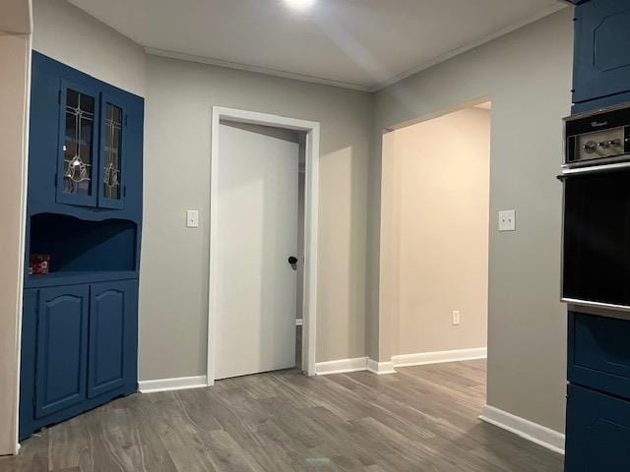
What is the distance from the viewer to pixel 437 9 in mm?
2873

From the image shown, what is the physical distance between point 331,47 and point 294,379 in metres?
2.44

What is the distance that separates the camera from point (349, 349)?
14.3ft

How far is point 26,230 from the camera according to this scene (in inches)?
105

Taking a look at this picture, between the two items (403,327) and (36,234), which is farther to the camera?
(403,327)

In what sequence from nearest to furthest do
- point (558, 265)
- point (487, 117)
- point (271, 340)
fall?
point (558, 265), point (271, 340), point (487, 117)

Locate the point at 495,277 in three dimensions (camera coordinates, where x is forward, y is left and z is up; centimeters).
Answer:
(315, -109, -25)

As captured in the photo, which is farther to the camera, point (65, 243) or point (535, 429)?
point (65, 243)

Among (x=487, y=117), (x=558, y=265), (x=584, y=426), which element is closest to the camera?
(x=584, y=426)

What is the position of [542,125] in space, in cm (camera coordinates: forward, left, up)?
(288, -125, 61)

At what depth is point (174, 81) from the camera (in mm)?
3691

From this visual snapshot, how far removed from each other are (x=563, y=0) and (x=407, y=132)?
2.59 meters

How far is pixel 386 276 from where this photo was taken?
4.33 meters

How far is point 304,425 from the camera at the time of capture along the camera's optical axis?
3.03 m

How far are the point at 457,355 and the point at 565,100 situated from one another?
2738 millimetres

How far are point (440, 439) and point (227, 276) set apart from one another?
1.94 meters

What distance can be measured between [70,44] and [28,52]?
49 cm

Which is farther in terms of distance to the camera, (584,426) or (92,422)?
(92,422)

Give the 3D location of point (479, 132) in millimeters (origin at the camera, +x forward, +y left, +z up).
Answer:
(4961, -1563, 985)

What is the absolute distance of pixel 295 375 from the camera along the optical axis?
13.6 ft

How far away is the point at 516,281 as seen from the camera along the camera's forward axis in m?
3.02

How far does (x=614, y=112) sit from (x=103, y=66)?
9.30 ft

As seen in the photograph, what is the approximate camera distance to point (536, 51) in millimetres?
2932
